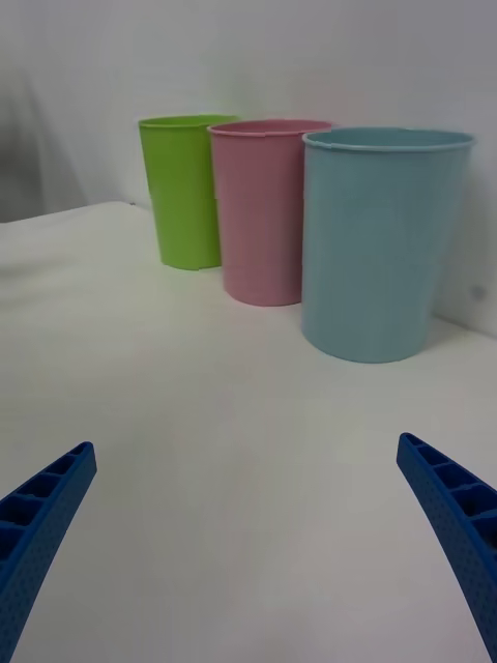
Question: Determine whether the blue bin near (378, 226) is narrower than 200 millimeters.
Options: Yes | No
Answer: Yes

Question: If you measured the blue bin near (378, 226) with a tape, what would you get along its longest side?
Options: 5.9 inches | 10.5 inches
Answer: 10.5 inches

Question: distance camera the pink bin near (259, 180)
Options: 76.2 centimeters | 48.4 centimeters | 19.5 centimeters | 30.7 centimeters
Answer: 48.4 centimeters

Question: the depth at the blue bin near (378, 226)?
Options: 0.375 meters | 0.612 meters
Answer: 0.375 meters

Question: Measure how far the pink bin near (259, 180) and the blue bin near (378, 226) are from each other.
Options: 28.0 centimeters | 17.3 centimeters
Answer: 17.3 centimeters

